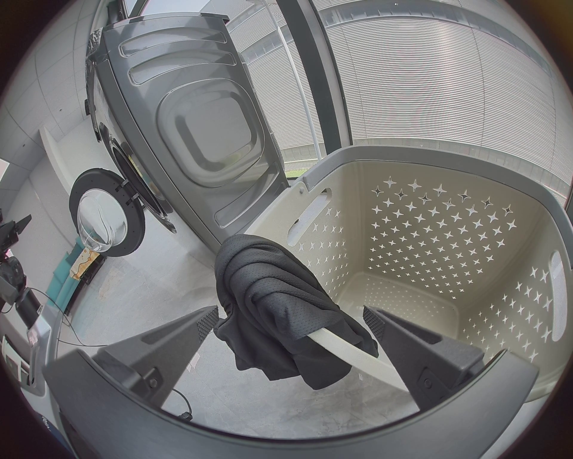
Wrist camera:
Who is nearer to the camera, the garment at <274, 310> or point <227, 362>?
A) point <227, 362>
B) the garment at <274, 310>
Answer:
B)
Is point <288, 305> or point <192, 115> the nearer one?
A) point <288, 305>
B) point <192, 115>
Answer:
A)
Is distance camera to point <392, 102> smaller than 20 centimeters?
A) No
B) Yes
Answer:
A)
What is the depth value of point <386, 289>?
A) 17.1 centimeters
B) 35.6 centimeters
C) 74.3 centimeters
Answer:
B)
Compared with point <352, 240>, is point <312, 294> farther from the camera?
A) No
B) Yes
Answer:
A)
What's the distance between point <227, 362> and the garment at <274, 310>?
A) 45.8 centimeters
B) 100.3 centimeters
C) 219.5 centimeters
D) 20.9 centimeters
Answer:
A)
